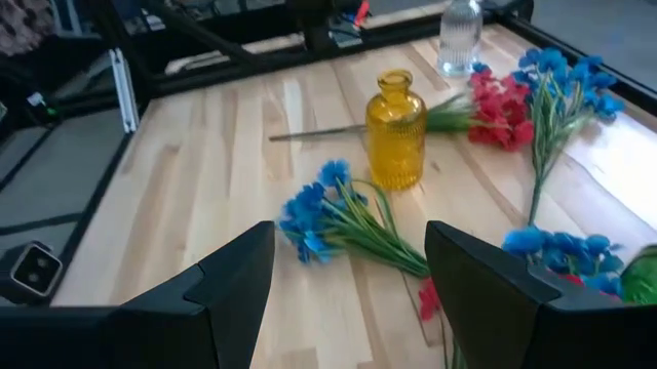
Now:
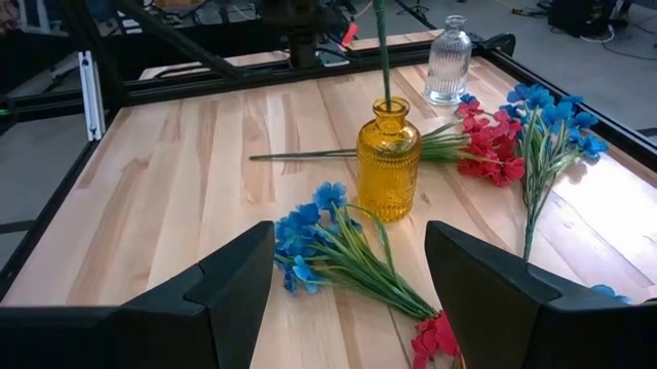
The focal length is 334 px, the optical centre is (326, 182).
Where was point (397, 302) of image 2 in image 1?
[403, 264]
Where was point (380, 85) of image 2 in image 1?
[393, 61]
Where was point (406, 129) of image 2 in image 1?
[411, 100]
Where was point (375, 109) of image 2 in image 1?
[380, 82]
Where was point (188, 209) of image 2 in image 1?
[216, 188]
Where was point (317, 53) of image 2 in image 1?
[331, 35]
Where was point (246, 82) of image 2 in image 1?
[264, 67]
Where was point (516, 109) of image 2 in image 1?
[528, 74]
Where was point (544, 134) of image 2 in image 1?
[556, 97]
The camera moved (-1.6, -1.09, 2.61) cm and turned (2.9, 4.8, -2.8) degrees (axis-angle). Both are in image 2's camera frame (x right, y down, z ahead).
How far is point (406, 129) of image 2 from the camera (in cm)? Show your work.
In image 1: (411, 100)
Lens distortion: small
Without the rotation = (411, 100) rotated by (-2.9, -4.8, 2.8) degrees = (384, 122)
Disparity in x = 384 - 406 = -22 px
Pixels from centre = 384 - 326 = 58 px
Depth = (focal length * move right - pixels from centre * move ahead) / disparity = (334 * (-1.6) - 58 * 2.61) / (-22) = (-534.4 - 151.38) / (-22) = -685.78 / (-22) = 31.2 cm
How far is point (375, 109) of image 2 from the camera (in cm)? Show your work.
In image 1: (380, 82)
Lens distortion: small
Without the rotation = (380, 82) rotated by (-2.9, -4.8, 2.8) degrees = (355, 103)
Disparity in x = 355 - 375 = -20 px
Pixels from centre = 355 - 326 = 29 px
Depth = (focal length * move right - pixels from centre * move ahead) / disparity = (334 * (-1.6) - 29 * 2.61) / (-20) = (-534.4 - 75.69) / (-20) = -610.09 / (-20) = 30.5 cm
